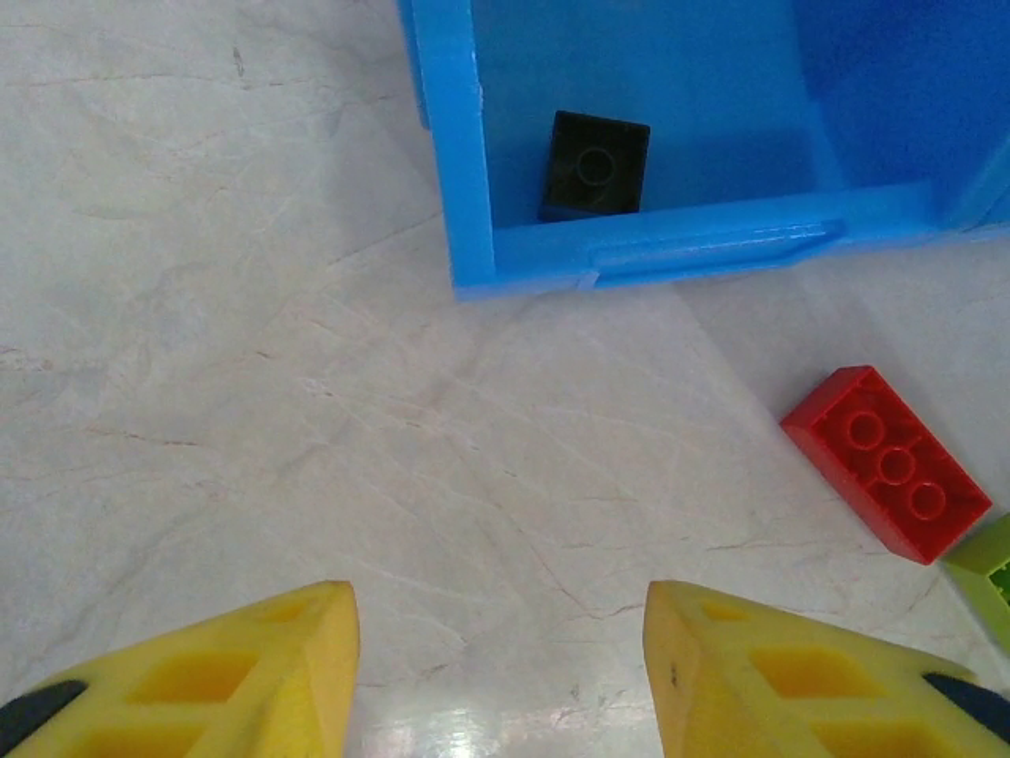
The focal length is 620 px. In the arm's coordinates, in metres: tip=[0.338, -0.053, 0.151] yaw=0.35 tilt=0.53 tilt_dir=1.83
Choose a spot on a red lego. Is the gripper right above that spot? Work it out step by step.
Red lego: at (854, 427)
Going straight down, the gripper lands at: (479, 505)
Error right in the picture ~ 0.128 m
Error up in the picture ~ 0.027 m
Picture right, in the arm's axes = (cos(yaw), sin(yaw)) = (cos(0.35), sin(0.35)) = (0.939, 0.343)
Picture up, in the arm's axes = (-sin(yaw), cos(yaw)) = (-0.343, 0.939)
Move = error right * picture right + error up * picture up = 0.128 * (0.939, 0.343) + 0.027 * (-0.343, 0.939) = (0.111, 0.069) m
Goal = tip + move = (0.338, -0.053) + (0.111, 0.069) = (0.449, 0.016) m
Length of the move = sqrt(0.111**2 + 0.069**2) = 0.131 m
Lined up (within 0.02 m)? 0.131 >= 0.02, so no
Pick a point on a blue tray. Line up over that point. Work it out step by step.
Blue tray: at (818, 125)
Going straight down, the gripper lands at: (479, 505)
Error right in the picture ~ 0.126 m
Error up in the picture ~ 0.138 m
Picture right, in the arm's axes = (cos(yaw), sin(yaw)) = (cos(0.35), sin(0.35)) = (0.939, 0.343)
Picture up, in the arm's axes = (-sin(yaw), cos(yaw)) = (-0.343, 0.939)
Move = error right * picture right + error up * picture up = 0.126 * (0.939, 0.343) + 0.138 * (-0.343, 0.939) = (0.071, 0.173) m
Goal = tip + move = (0.338, -0.053) + (0.071, 0.173) = (0.409, 0.120) m
Length of the move = sqrt(0.071**2 + 0.173**2) = 0.187 m
Lined up before moving (within 0.02 m)? 0.187 >= 0.02, so no
